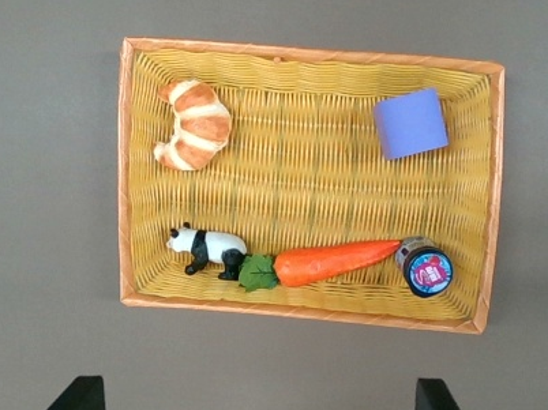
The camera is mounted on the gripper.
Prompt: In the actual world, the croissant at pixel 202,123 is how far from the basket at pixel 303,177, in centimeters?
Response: 13.0cm

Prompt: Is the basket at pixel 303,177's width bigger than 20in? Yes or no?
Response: no

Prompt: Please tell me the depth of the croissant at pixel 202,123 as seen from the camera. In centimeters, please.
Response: 55.7cm

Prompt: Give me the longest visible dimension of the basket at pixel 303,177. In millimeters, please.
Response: 396mm

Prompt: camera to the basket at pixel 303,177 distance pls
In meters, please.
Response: 0.607m

